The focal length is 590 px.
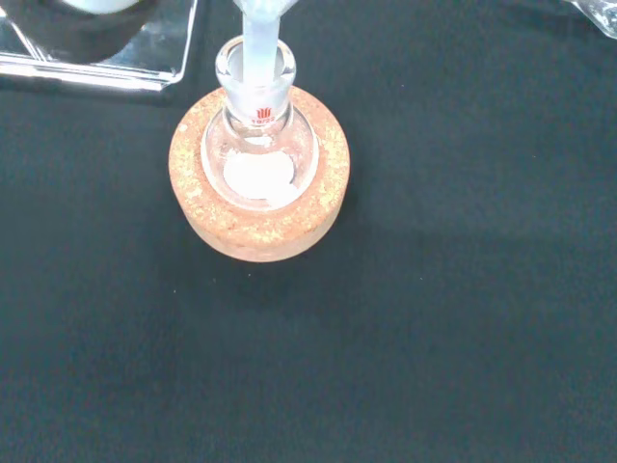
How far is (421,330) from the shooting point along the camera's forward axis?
267mm

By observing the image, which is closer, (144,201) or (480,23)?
(144,201)

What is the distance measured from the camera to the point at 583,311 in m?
0.275

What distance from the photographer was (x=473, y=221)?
28.5 centimetres

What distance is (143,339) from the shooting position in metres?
0.259

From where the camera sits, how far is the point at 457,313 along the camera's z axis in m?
0.271

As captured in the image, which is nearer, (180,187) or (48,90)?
(180,187)

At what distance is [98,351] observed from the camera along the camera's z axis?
0.840ft

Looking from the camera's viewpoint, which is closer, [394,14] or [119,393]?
[119,393]

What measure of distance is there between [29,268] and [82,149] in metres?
0.061

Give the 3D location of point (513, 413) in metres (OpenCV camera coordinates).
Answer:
(0.088, 0.079, 0.259)

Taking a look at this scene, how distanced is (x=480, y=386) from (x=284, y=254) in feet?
0.342

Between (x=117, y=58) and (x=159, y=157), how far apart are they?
59 millimetres

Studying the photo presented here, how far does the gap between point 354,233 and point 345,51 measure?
0.327 feet

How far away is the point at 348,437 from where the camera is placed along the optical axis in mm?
252

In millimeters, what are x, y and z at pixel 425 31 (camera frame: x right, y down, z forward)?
(61, -107, 315)

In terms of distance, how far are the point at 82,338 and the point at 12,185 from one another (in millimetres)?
80

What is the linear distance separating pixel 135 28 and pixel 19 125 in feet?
0.248

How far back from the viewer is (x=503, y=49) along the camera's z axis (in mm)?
315

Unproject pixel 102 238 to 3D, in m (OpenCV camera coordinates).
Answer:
(-0.095, 0.003, 0.271)

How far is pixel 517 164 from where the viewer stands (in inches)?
11.62
